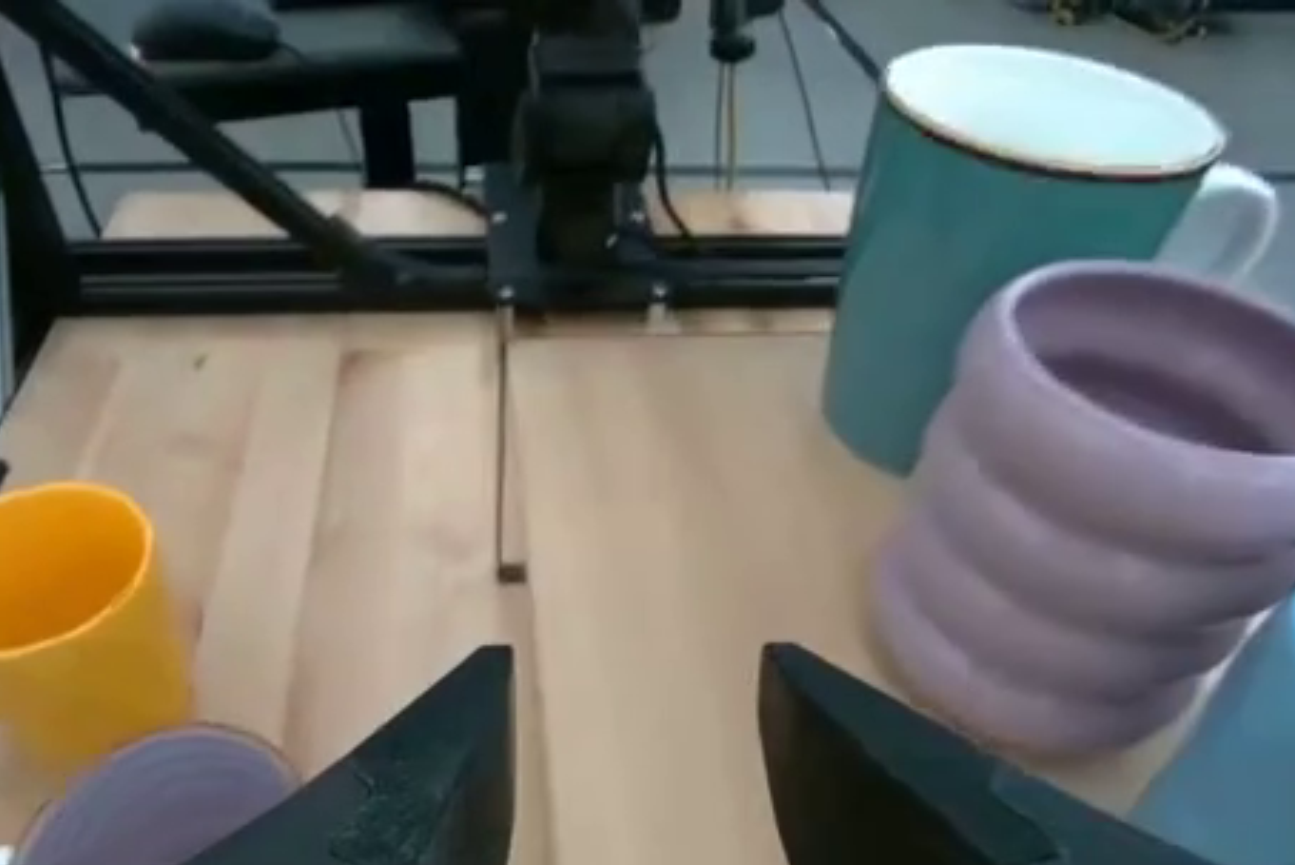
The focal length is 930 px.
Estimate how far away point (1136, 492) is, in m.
0.185
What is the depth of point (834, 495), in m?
0.318
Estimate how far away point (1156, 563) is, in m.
0.193
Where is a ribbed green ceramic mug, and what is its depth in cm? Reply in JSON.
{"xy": [1039, 155], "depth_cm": 24.3}
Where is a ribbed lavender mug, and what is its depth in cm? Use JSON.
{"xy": [1153, 446], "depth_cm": 18.1}
